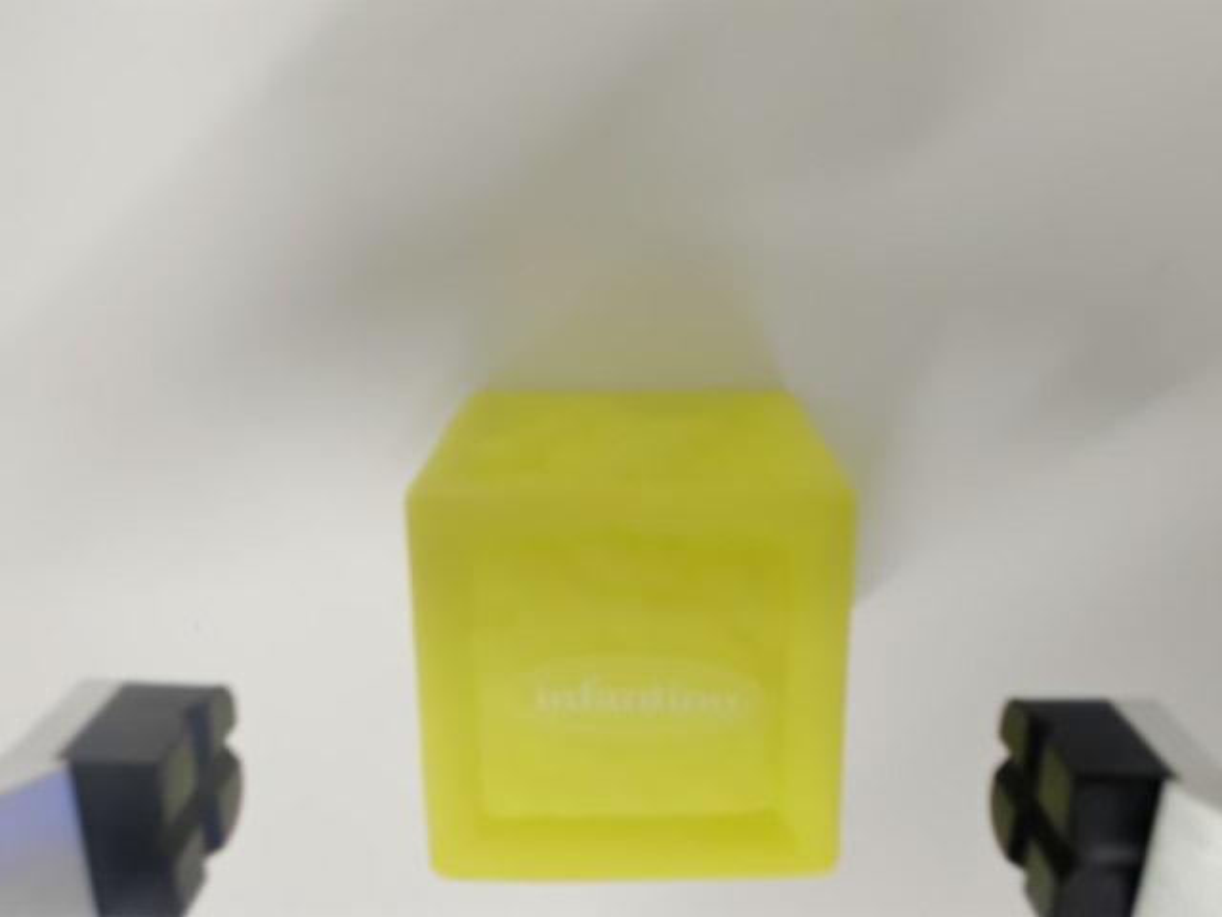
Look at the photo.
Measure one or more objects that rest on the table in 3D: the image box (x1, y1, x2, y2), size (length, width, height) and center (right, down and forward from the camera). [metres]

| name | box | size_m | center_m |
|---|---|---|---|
| yellow toy block | [409, 392, 853, 879] | [0.058, 0.055, 0.051] | [0.003, 0.022, 0.150] |

